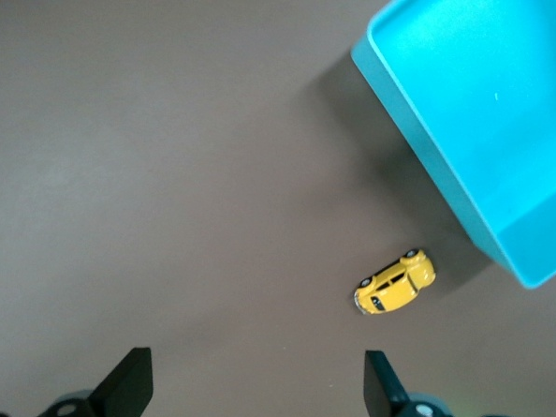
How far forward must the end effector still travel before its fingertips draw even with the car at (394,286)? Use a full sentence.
Projected onto the approach axis, the distance from the fingertips to the car at (394,286) comes to 28.2 cm.

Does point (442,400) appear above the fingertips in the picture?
No.

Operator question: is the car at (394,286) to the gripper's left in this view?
No.

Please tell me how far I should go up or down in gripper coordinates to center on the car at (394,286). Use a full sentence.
The up/down move of the end effector in its own frame that lines it up with the car at (394,286) is 4.8 cm down.

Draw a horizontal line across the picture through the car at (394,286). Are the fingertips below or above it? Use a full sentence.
The fingertips appear below the car at (394,286) in the picture.

